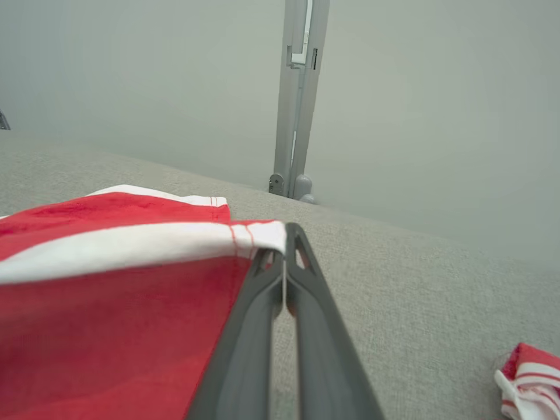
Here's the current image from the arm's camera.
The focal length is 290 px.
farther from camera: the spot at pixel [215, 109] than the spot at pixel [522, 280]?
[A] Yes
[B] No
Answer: [A]
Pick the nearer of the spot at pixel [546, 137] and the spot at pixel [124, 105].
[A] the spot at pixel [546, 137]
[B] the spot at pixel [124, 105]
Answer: [A]
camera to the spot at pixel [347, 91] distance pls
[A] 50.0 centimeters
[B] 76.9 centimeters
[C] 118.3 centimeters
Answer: [A]
